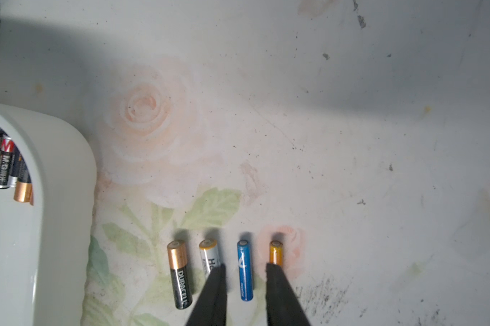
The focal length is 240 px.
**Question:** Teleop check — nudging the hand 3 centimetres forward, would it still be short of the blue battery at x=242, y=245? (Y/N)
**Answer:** Y

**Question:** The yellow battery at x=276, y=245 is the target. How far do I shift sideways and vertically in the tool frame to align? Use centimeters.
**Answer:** 2.9 centimetres to the right / 6.7 centimetres down

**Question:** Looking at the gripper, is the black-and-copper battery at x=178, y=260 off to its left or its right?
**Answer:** Left

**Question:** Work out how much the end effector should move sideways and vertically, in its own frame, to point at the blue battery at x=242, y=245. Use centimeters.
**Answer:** 0.2 centimetres to the right / 6.7 centimetres down

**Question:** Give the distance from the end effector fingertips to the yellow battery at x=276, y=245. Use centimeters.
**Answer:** Approximately 10.1 centimetres

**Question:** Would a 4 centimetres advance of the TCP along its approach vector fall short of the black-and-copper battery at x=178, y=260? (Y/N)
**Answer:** Y

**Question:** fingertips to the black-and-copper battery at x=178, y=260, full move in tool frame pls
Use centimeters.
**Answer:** 4.8 centimetres to the left / 7.8 centimetres down / 6.5 centimetres forward

